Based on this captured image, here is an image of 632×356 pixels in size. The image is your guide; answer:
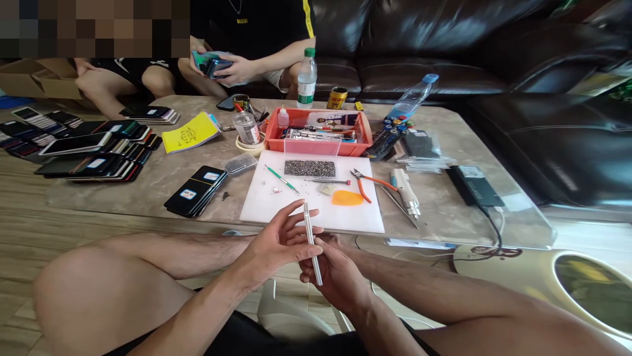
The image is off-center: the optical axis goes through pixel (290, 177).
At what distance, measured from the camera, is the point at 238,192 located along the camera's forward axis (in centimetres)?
41.5

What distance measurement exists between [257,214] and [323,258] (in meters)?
0.182

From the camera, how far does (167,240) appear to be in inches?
13.33

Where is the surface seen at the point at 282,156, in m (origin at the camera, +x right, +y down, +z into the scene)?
(-0.022, -0.083, 0.450)

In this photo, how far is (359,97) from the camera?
92.8cm

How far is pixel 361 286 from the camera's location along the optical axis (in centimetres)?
22.1

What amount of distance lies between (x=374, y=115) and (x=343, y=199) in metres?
0.496

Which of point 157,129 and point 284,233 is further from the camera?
point 157,129

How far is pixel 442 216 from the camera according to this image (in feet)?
1.267

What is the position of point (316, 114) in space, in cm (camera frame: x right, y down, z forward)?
(8.7, -27.7, 50.6)

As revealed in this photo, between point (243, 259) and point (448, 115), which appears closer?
point (243, 259)

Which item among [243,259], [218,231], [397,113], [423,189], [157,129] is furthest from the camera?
[218,231]

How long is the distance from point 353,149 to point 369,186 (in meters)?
0.141

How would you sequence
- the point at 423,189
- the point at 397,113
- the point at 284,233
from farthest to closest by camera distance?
the point at 397,113, the point at 423,189, the point at 284,233

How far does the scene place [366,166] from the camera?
0.446 m

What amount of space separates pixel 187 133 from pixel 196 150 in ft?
0.329

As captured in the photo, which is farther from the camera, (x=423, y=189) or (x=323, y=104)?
(x=323, y=104)

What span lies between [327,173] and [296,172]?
8.5 cm

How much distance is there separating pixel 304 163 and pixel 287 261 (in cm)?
31.3

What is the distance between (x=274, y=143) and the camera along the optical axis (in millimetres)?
448

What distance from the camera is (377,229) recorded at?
34.7cm

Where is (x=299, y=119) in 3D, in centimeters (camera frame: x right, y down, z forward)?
(3.2, -26.0, 51.8)

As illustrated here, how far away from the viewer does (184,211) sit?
1.164 ft
